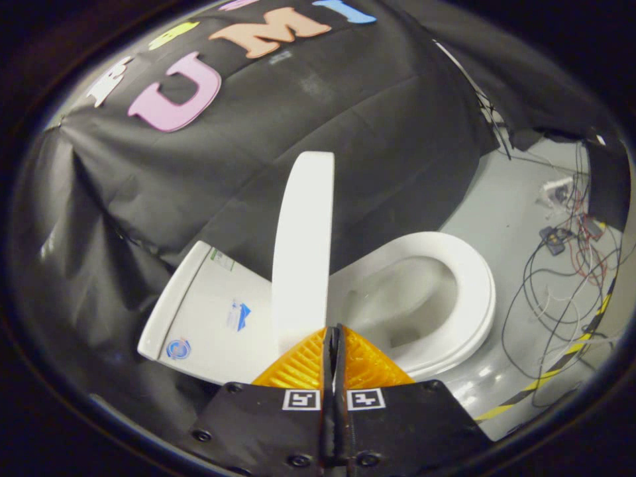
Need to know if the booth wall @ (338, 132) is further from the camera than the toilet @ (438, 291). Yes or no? Yes.
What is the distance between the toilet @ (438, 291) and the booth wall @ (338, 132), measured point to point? 56.2 centimeters.
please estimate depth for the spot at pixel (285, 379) 8.0 centimeters.
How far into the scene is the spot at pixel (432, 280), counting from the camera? 39.1 centimeters.
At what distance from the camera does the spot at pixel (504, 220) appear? 62.2 centimeters.
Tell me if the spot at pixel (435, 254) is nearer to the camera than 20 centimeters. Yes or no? No.
